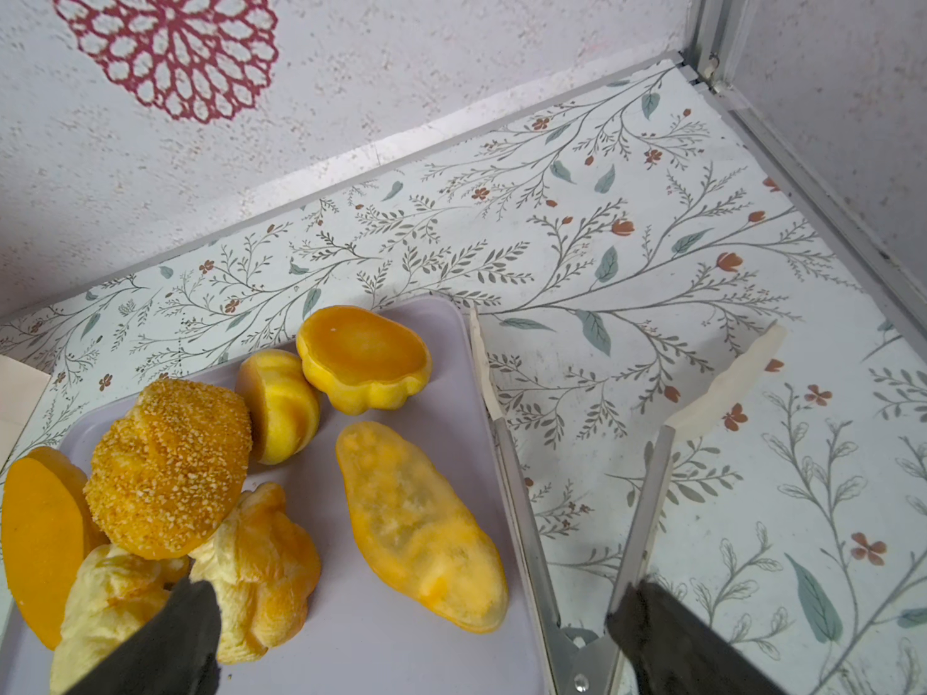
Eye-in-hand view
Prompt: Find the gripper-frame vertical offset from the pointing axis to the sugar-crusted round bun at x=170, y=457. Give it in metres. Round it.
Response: 0.05 meters down

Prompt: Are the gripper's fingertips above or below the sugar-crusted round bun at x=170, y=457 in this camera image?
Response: below

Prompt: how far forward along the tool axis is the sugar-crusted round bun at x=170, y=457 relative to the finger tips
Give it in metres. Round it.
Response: 0.11 meters

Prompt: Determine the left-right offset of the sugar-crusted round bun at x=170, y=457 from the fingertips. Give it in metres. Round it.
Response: 0.13 meters to the left

